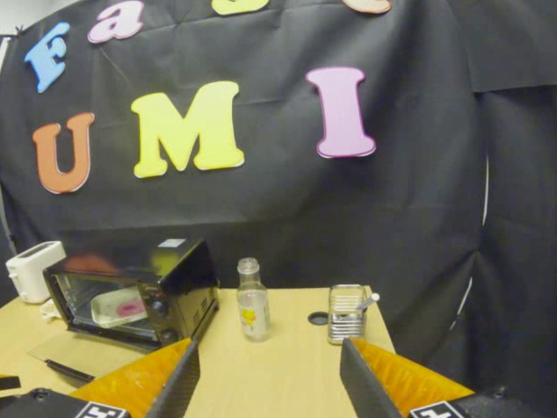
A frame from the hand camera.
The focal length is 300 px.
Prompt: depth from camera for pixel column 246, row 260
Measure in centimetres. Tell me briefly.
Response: About 51.9cm.

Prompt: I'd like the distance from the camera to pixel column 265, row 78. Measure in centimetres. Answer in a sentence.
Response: That's 78.4cm.

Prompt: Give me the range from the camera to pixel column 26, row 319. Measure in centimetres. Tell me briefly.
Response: Roughly 55.6cm.

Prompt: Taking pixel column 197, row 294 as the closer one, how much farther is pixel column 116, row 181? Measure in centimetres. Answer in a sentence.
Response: The gap is 31.6cm.

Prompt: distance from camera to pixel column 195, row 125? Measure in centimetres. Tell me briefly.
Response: Depth: 82.1cm.

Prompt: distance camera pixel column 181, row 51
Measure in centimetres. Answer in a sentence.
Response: Its depth is about 77.8cm.

